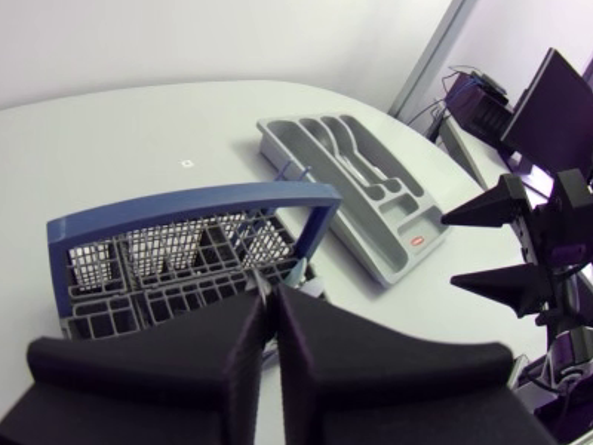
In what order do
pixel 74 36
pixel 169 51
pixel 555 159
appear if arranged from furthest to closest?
pixel 555 159 → pixel 169 51 → pixel 74 36

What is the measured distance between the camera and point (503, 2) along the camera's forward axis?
4.107 feet

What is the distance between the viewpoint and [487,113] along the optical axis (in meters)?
1.23

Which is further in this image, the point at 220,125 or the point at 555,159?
the point at 555,159

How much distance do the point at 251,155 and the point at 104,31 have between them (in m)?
0.38

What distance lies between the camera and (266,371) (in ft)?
1.15

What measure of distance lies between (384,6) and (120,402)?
1192 millimetres

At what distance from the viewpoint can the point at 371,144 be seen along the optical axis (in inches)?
28.85

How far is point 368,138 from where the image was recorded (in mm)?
735

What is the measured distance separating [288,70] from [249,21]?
0.782ft

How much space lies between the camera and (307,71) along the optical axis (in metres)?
0.96

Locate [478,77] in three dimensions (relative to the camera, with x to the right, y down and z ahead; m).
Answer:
(0.824, -0.626, 1.241)

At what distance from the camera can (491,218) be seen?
301 millimetres

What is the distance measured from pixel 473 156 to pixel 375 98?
0.49 meters

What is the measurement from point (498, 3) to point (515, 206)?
5.632 ft

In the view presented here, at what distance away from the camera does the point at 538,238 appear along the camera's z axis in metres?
0.25

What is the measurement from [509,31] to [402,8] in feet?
3.32

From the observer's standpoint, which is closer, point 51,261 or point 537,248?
point 51,261

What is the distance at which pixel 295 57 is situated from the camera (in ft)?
2.89

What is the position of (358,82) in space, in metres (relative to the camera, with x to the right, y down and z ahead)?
(0.239, -0.523, 1.173)

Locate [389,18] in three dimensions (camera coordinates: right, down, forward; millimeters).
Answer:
(337, -701, 985)

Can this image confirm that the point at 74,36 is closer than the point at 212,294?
No

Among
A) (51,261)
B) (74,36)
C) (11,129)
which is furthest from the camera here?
(74,36)
